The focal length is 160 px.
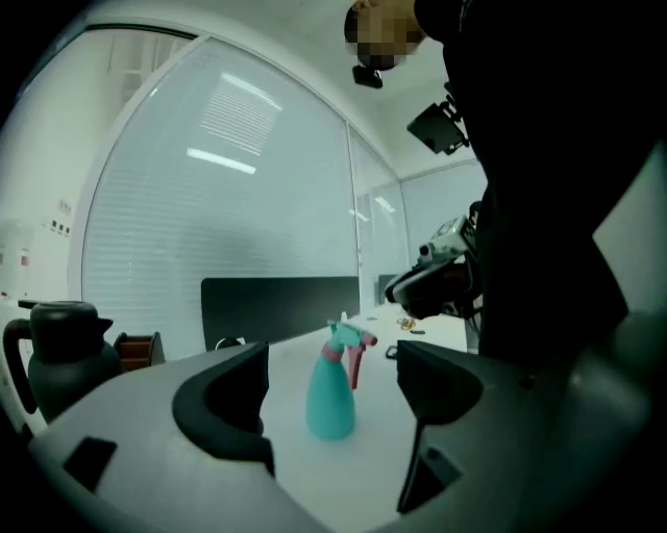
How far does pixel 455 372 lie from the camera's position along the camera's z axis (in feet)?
0.164

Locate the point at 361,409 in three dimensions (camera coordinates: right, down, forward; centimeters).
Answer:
(5.2, 27.3, 23.4)

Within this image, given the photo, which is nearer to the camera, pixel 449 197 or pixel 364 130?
pixel 364 130

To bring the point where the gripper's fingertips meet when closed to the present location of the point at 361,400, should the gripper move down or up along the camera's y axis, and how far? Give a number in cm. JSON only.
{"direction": "down", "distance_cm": 22.0}

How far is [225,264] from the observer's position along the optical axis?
1.544 feet

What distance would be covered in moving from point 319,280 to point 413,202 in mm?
1629

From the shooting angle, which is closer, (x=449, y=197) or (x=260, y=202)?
(x=260, y=202)

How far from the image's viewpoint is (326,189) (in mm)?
835

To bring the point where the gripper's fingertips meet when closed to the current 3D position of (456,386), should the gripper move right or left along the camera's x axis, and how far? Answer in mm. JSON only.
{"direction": "right", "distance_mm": 45}

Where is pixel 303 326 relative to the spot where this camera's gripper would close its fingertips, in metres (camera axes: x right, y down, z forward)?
(-0.136, 0.205, 0.531)

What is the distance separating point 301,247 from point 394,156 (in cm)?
180.7

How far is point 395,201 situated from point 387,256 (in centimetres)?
69.2

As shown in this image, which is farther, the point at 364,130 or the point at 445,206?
the point at 445,206

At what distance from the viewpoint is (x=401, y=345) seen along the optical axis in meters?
0.095

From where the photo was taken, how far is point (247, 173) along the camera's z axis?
1.707 feet

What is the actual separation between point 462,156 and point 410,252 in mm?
1330

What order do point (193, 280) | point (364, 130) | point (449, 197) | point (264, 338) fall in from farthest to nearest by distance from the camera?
point (449, 197), point (364, 130), point (264, 338), point (193, 280)

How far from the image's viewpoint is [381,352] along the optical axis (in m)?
0.465

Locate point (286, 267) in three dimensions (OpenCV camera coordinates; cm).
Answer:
(-20.1, 0.3, 64.5)

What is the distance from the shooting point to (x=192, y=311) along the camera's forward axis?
0.376 metres

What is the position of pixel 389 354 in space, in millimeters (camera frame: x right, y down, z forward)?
(169, 270, 427)

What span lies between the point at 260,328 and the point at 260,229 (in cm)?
36.7

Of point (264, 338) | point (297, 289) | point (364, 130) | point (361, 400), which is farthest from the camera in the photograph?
point (364, 130)

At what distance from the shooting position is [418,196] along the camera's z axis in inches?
64.95

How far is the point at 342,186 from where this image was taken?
937 millimetres

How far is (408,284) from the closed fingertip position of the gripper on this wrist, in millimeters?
127

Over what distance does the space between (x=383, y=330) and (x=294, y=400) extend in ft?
1.672
